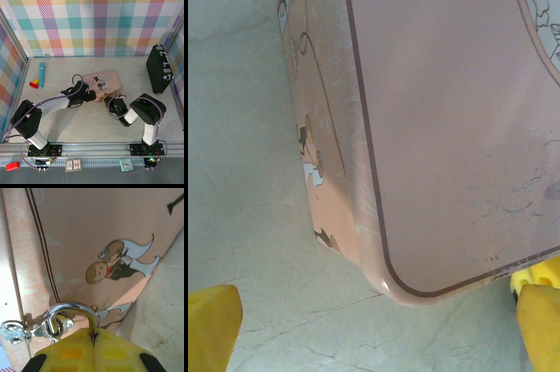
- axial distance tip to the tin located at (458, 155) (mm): 14
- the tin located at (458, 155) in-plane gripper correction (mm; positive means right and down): [23, -42]
